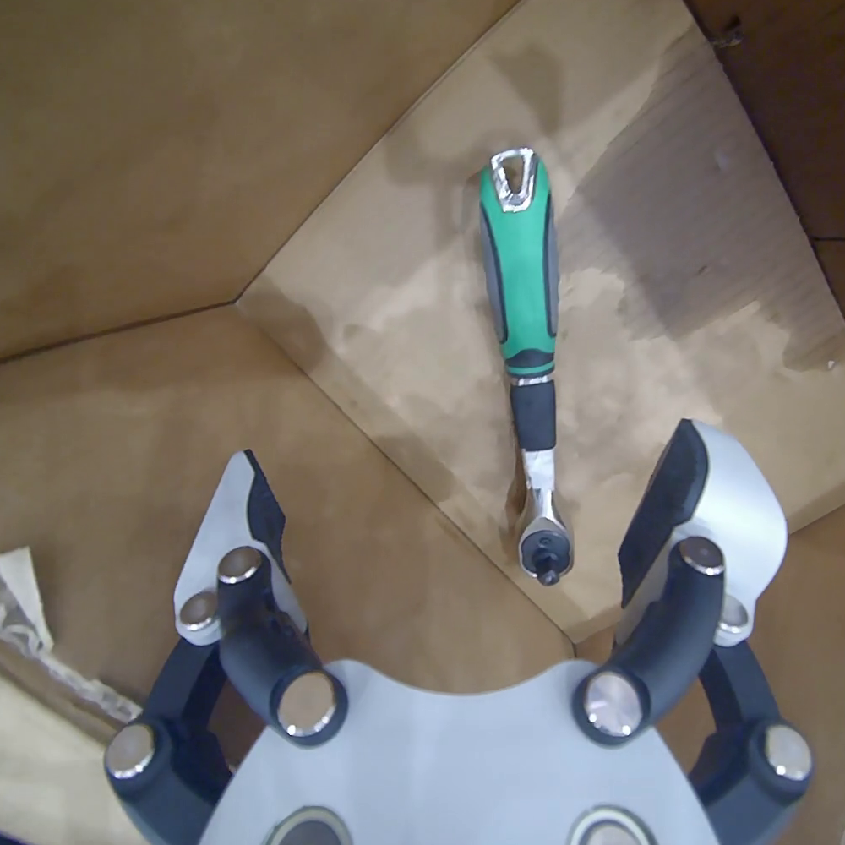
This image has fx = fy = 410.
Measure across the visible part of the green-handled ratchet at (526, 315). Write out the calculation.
Physical span ~ 19.8 cm
Opposite edges: (509, 150), (554, 583)
Span in pixels = sqrt((554 - 509)**2 + (583 - 150)**2) = 435 px
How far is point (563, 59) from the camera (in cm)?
14.7
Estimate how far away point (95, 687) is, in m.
0.078
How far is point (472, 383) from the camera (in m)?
0.202
